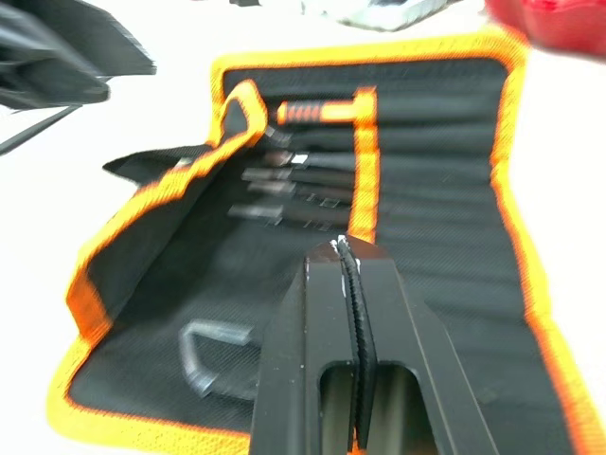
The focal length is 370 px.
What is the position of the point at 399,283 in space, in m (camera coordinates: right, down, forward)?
(0.018, 0.012, 0.070)

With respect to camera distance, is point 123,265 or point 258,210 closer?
point 123,265

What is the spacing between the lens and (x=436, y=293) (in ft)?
0.430

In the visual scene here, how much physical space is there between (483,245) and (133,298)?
13.7cm

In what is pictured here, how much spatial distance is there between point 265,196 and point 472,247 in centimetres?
9.3

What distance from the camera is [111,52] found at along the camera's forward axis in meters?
0.141

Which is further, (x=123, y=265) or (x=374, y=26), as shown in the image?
(x=374, y=26)

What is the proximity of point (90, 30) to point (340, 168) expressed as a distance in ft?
0.386

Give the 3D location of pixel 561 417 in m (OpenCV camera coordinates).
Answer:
(0.072, 0.054, 0.102)

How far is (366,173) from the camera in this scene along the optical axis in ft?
0.594

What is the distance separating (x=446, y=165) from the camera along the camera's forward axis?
0.593 feet

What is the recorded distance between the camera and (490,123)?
176 mm

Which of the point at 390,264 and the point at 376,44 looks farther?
the point at 376,44

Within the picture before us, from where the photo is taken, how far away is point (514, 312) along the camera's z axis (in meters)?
0.124

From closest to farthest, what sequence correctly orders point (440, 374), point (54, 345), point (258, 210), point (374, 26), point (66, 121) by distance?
point (440, 374)
point (54, 345)
point (258, 210)
point (66, 121)
point (374, 26)

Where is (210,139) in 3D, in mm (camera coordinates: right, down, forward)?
(-55, -49, 222)

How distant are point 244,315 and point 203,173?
0.212 feet

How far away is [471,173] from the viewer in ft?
0.583

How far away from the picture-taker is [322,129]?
0.195 m

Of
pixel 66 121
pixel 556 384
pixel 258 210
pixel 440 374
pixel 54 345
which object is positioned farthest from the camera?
pixel 66 121

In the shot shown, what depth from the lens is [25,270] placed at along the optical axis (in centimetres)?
16.5

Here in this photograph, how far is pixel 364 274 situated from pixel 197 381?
0.077 metres

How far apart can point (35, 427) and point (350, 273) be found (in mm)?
117
